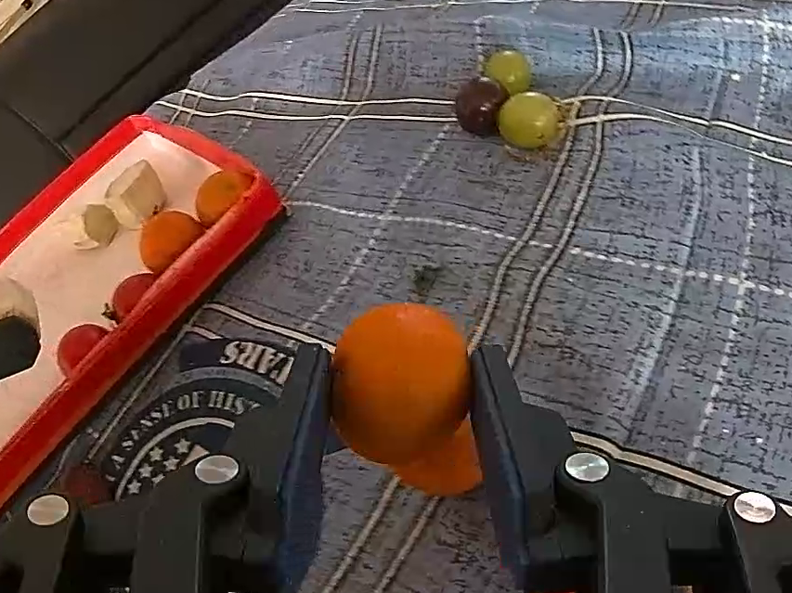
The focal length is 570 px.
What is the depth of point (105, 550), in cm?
6.3
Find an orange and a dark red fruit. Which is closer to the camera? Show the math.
Orange: at (398, 397), depth ≈ 10.8 cm
Dark red fruit: at (481, 96), depth ≈ 26.7 cm
Depths: 10.8 < 26.7
Closer to the camera: orange
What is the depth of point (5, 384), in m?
0.270
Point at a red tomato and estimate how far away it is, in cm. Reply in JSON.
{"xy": [125, 297], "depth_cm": 24.8}
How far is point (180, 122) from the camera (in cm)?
42.5
